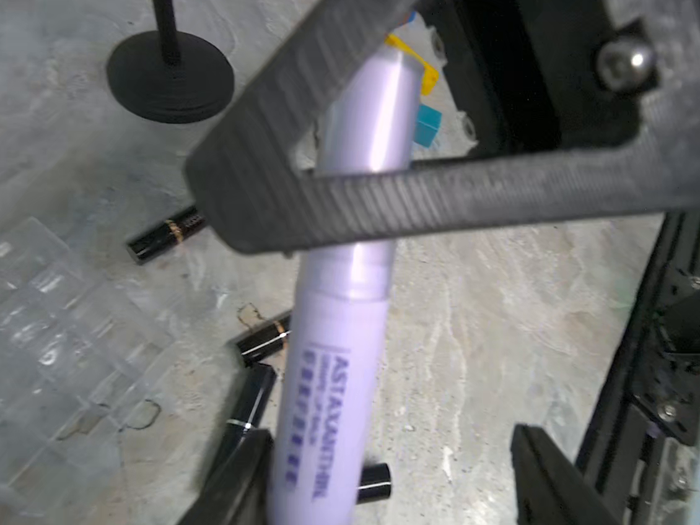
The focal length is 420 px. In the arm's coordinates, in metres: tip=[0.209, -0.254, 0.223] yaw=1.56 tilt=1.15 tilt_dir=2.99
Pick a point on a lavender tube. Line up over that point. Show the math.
Lavender tube: at (323, 412)
Where the gripper would land: (294, 520)
Error right in the picture: about -0.021 m (measured parallel to the ground, though from here the point appears right of the landing spot)
Error up in the picture: about 0.000 m
Picture right, in the arm's axes = (cos(yaw), sin(yaw)) = (cos(1.56), sin(1.56)) = (0.011, 1.000)
Picture up, in the arm's axes = (-sin(yaw), cos(yaw)) = (-1.000, 0.011)
Move = error right * picture right + error up * picture up = -0.021 * (0.011, 1.000) + 0.000 * (-1.000, 0.011) = (0.000, -0.021) m
New position = tip + move = (0.209, -0.254) + (0.000, -0.021) = (0.209, -0.275) m
Distance to move = sqrt(0.000^2 + (-0.021)^2) = 0.021 m
Lined up before moving (within 0.02 m)? 0.021 >= 0.02, so no
